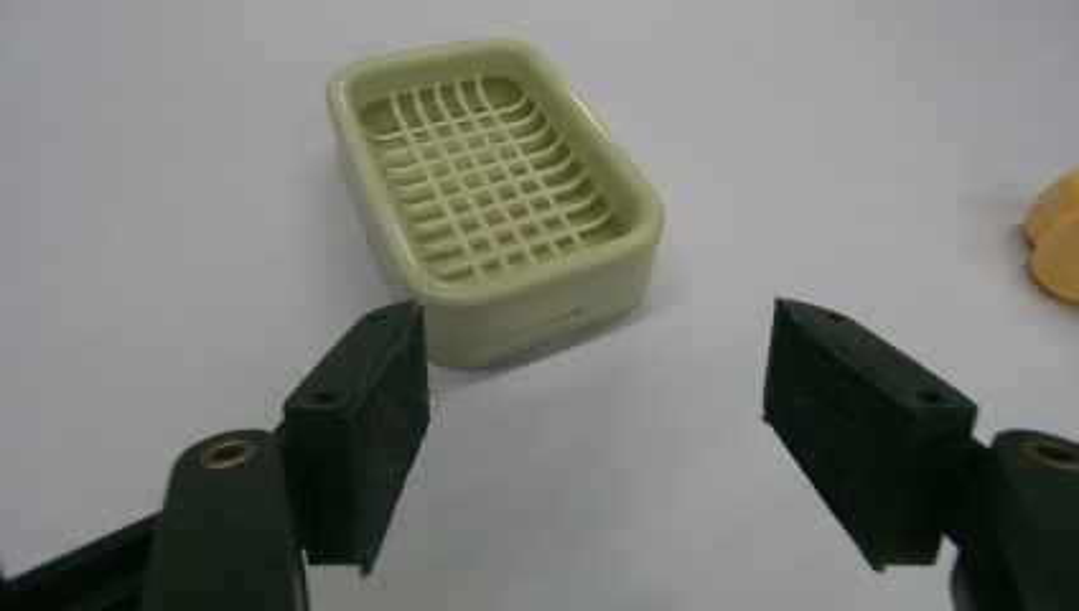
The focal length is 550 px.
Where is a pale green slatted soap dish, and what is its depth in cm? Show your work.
Pixel: (510, 210)
Edge pixels: (373, 233), (613, 140)
Size in the image = sqrt((613 - 373)^2 + (233 - 140)^2) = 257 px
True size: about 8.5 cm
Depth = focal length * true size / size in the image = 550 * 8.5 / 257 = 18.2 cm
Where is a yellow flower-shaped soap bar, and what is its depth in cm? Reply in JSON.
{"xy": [1049, 222], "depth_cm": 20.6}
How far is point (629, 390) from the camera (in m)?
0.170
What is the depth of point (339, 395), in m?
0.070
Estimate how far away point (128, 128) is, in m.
0.221
